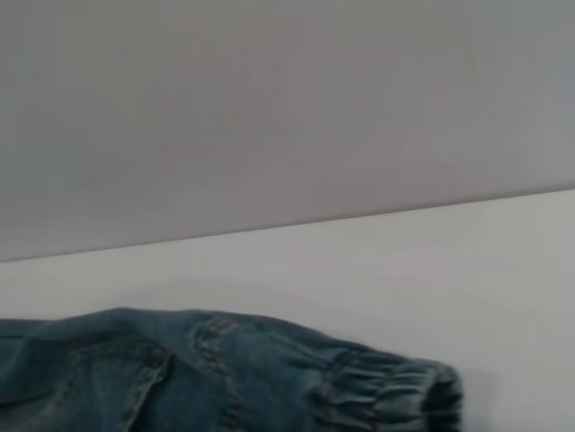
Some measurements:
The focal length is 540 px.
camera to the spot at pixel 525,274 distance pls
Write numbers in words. Twenty-nine centimetres
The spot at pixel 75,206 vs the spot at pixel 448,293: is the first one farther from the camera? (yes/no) Yes
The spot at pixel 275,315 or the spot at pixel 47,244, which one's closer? The spot at pixel 275,315
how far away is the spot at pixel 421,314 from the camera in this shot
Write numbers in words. Thirty centimetres
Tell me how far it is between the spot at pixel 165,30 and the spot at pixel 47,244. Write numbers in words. Twenty-five centimetres
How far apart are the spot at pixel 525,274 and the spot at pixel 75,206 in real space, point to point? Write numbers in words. Thirty-two centimetres
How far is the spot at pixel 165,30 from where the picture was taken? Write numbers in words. Twenty-nine centimetres
